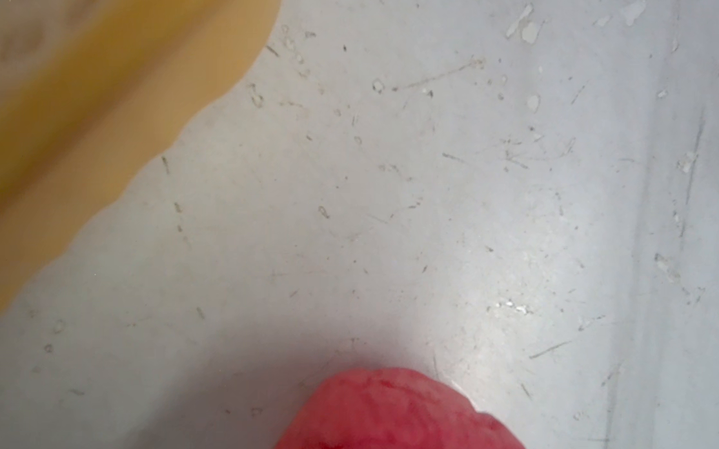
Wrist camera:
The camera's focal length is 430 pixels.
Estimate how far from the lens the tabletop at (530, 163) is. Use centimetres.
Around 12.5 centimeters.

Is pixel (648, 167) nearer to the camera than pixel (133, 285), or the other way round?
Pixel (133, 285).

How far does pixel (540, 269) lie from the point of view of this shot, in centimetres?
Around 12.4 centimeters.

